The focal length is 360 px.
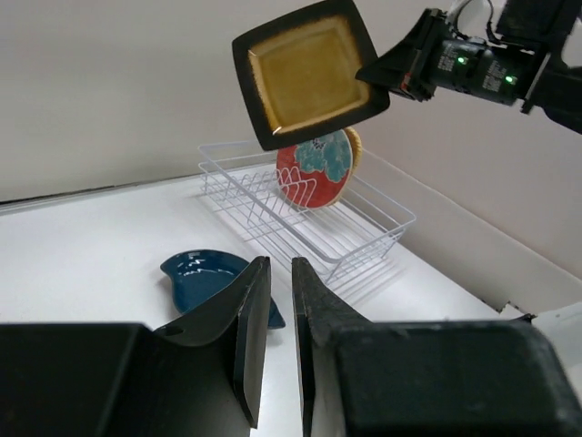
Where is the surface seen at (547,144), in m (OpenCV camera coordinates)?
(0.484, -0.151, 0.670)

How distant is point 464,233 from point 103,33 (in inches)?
32.67

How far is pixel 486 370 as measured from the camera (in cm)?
3.1

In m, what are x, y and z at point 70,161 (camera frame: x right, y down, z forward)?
(-0.428, -0.119, 0.676)

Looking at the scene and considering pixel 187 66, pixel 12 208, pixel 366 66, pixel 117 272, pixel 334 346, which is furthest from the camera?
pixel 187 66

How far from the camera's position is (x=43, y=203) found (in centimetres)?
64.8

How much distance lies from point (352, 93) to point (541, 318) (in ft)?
1.344

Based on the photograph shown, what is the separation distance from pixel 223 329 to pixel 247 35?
54.5cm

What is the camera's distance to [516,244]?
0.751 m

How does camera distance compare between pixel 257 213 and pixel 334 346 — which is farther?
pixel 257 213

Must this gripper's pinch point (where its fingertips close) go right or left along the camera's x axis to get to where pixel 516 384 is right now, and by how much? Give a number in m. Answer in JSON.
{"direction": "right", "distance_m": 0.025}

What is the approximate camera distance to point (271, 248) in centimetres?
73.0

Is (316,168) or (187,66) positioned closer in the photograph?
(187,66)

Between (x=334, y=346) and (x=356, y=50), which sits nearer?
(x=334, y=346)

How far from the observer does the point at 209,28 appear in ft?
2.414

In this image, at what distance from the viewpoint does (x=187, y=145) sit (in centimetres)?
85.3

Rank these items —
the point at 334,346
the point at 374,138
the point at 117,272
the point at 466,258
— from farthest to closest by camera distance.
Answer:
the point at 374,138
the point at 466,258
the point at 117,272
the point at 334,346

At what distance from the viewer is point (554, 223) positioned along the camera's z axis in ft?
2.287

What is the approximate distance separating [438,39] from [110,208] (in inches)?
24.44

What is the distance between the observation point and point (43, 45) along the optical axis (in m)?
0.552

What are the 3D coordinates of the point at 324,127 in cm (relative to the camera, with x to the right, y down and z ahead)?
(4.3, -13.6, 50.2)

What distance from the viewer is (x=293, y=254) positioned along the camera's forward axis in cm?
73.3

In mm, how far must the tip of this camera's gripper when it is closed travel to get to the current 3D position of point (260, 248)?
574

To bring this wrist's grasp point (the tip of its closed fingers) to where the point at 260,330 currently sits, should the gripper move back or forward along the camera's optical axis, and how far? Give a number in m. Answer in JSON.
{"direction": "back", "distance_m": 0.036}

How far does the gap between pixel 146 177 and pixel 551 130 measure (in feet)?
2.758

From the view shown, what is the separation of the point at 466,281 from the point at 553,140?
0.353 m

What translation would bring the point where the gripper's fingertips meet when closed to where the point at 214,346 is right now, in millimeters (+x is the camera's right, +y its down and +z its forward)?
(-7, 3, -93)
